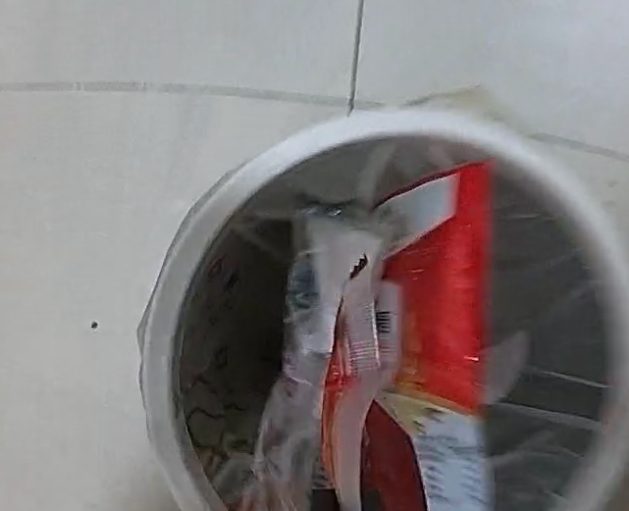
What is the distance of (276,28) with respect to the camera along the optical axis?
0.518 m

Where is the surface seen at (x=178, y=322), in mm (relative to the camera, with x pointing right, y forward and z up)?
(-59, 253, -28)

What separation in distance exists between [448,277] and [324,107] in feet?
0.932

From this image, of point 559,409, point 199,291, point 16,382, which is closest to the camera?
point 199,291

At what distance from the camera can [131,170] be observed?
19.82 inches

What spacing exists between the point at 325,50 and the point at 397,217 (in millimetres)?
288

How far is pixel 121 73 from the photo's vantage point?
1.653 feet

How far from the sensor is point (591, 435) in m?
0.288

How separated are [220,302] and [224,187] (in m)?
0.058

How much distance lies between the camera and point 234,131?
20.20 inches

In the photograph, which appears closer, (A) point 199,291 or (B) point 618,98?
(A) point 199,291

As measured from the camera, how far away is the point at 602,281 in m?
0.280

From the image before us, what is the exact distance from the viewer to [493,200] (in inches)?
11.44

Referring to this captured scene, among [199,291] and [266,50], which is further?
[266,50]

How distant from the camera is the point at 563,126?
54.1 centimetres

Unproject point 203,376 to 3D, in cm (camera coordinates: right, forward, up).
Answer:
(-5.3, 27.9, -5.7)

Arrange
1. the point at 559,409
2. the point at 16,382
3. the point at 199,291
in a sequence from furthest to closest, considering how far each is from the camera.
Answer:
the point at 16,382, the point at 559,409, the point at 199,291

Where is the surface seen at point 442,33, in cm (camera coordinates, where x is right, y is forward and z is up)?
(11.7, 53.2, 21.2)

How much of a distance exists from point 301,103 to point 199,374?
0.310 meters

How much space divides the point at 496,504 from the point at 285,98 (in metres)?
0.371

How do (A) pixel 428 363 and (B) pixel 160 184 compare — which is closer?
(A) pixel 428 363

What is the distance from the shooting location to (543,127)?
1.769ft

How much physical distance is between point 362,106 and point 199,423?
34.4cm
